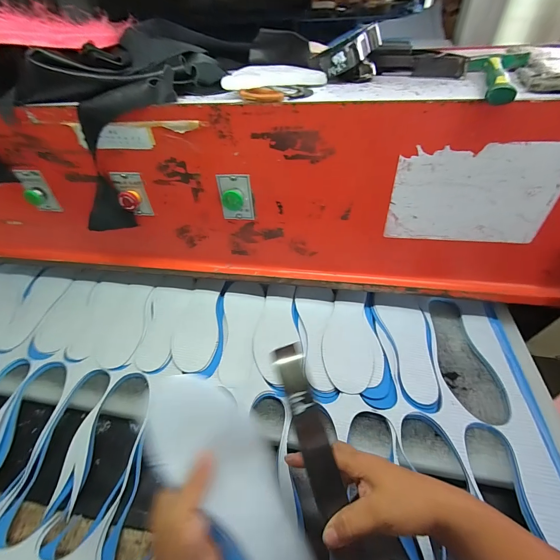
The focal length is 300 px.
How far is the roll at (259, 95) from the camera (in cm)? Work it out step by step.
Endpoints: (239, 95), (284, 95)
Physical span ≈ 7.0 cm
Span in pixels = 284 - 239 = 45 px
Distance = focal length * physical span / span in pixels = 300 * 7.0 / 45 = 46.7 cm
